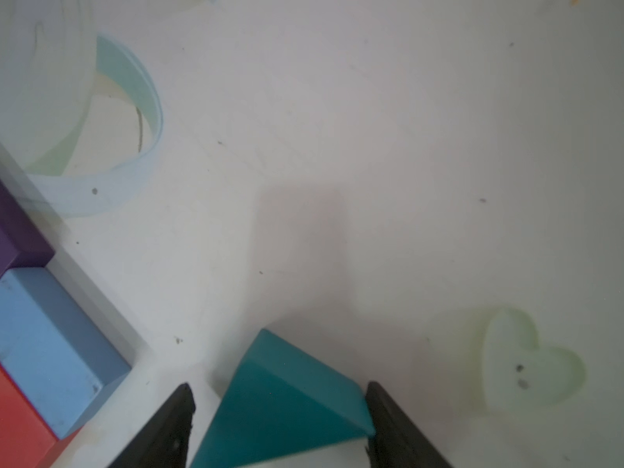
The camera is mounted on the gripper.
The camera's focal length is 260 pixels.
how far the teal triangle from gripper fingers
Around 0.8in.
